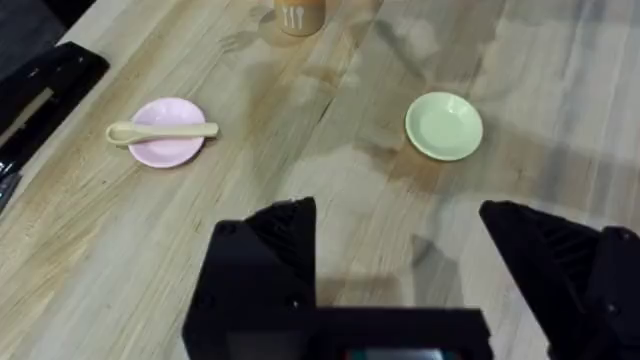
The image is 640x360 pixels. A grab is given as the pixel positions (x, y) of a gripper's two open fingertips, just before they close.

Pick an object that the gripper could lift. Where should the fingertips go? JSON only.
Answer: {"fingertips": [[130, 159], [205, 109]]}

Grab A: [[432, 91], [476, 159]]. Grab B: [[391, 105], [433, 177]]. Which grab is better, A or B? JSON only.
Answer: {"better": "A", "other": "slips"}

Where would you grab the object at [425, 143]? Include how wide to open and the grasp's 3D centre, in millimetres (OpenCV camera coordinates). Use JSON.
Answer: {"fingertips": [[404, 107], [479, 152]], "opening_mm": 90, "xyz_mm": [131, -57, 384]}

